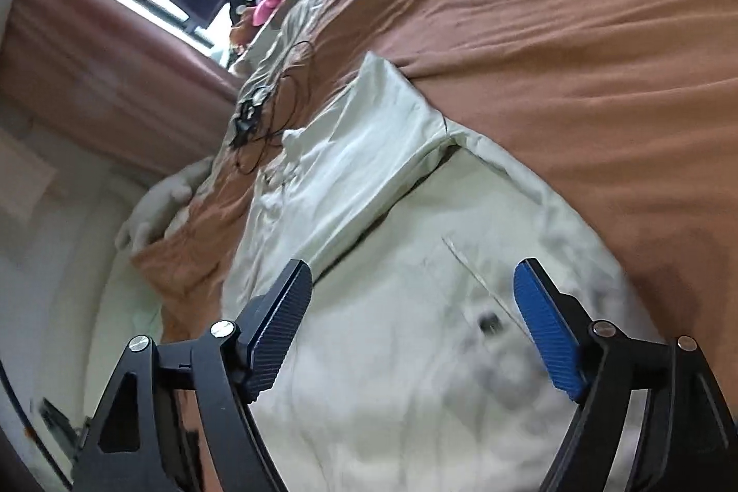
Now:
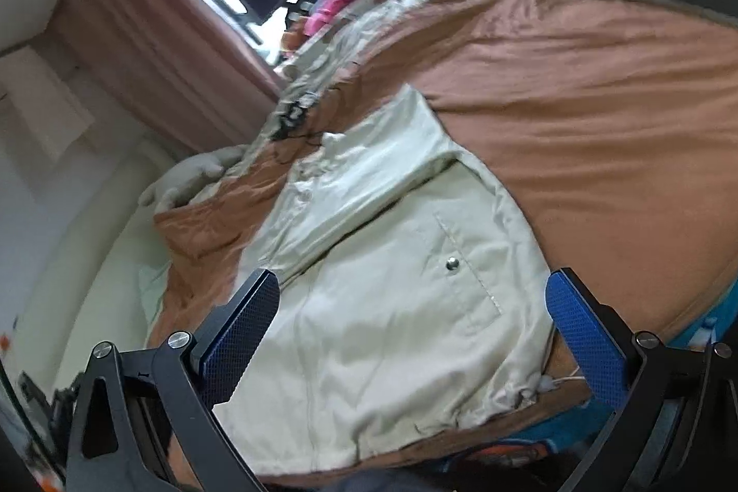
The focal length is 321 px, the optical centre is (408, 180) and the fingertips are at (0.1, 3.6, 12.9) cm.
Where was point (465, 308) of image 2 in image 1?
[523, 393]
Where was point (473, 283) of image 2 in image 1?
[529, 352]
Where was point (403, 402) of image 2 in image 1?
out of view
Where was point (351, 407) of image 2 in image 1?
out of view
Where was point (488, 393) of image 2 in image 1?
out of view
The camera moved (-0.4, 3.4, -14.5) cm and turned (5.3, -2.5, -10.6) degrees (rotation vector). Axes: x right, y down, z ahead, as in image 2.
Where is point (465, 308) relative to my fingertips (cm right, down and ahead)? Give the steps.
In image 1: (523, 393)
Lens distortion: too large to triangulate
Depth by eye ≈ 28.5 cm
Right of the camera ≈ 5.4 cm
Down from the camera ≈ 12.2 cm
Offset = (right, down, depth) − fingertips = (5.4, 12.2, 28.5) − (0.1, 3.6, 12.9) = (5.3, 8.6, 15.6) cm
Is that point where the fingertips would close? no
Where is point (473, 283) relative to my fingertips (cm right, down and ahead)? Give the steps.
In image 1: (529, 352)
Lens distortion: too large to triangulate
Depth by eye ≈ 29.9 cm
Right of the camera ≈ 6.4 cm
Down from the camera ≈ 10.1 cm
Offset = (right, down, depth) − fingertips = (6.4, 10.1, 29.9) − (0.1, 3.6, 12.9) = (6.3, 6.5, 17.0) cm
Is that point where the fingertips would close? no
